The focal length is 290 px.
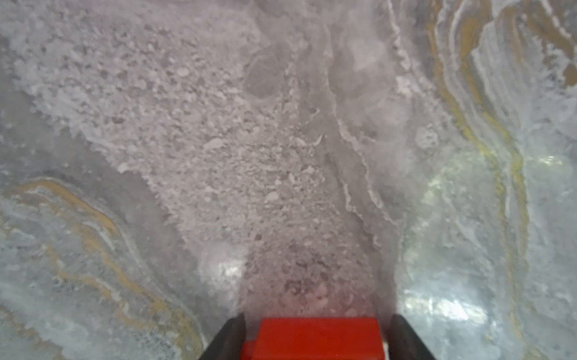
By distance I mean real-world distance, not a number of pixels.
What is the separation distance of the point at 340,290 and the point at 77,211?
0.087 m

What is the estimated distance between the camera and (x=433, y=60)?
7.4 centimetres

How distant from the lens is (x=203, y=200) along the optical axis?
0.093 metres

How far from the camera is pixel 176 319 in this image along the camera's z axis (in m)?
0.105

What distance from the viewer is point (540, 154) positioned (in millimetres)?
77

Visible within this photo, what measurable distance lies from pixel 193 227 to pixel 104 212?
1.12 inches

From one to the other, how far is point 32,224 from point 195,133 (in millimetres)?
62

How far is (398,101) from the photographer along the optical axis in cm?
7.8

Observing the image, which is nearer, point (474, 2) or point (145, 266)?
point (474, 2)

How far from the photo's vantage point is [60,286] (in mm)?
107

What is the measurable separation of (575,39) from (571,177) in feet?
0.118

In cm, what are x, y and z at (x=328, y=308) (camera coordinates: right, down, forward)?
(1.4, 4.0, 9.7)

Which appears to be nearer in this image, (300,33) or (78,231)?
(300,33)

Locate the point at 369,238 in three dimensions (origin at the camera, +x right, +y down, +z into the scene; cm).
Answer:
(2.6, 1.7, 8.9)

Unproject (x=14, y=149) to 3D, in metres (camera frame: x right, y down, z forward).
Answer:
(-0.082, -0.009, 0.096)

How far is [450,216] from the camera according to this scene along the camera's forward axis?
0.084m

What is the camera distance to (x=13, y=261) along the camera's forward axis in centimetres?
10.7

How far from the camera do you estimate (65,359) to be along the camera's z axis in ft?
0.377

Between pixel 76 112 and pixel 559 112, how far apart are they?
13.8 centimetres

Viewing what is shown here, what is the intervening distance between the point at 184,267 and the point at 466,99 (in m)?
0.099
